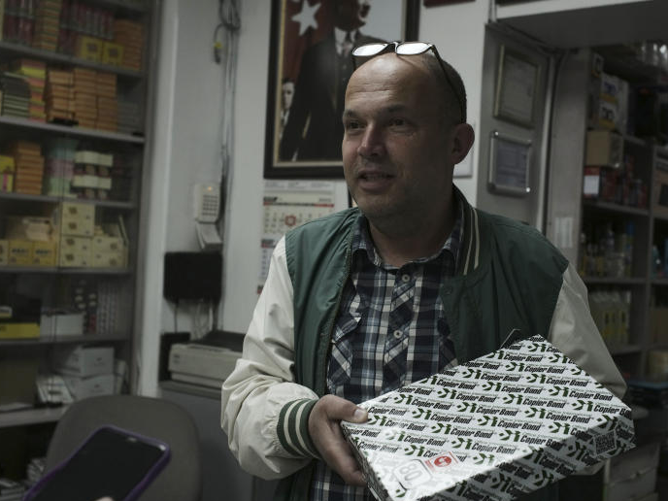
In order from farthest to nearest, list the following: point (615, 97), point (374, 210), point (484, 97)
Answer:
point (615, 97) → point (484, 97) → point (374, 210)

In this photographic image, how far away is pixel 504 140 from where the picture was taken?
10.6 ft

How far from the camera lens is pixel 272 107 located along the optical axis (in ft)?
12.8

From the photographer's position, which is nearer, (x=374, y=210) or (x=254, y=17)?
(x=374, y=210)

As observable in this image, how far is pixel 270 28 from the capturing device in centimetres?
394

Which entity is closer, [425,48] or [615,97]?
[425,48]

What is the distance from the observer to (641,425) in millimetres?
3455

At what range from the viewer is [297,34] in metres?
3.80

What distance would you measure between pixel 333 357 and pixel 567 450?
19.6 inches

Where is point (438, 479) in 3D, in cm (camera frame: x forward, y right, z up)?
(109, 14, -31)

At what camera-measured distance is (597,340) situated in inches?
56.8

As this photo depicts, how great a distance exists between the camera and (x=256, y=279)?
393 centimetres

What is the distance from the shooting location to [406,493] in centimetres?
107

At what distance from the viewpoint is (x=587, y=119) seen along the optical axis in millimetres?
3529

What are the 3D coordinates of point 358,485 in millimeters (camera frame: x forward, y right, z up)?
(1222, 38, -358)

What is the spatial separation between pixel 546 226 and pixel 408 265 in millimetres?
2160

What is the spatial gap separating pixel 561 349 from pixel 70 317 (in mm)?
3048

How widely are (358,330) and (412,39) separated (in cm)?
209

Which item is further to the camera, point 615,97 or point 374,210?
point 615,97

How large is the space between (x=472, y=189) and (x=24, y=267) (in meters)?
2.07

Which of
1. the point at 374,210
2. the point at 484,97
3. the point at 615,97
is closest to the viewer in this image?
the point at 374,210

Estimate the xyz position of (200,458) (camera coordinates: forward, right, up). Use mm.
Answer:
(3052, -500, -782)

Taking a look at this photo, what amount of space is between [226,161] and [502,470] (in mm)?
3186
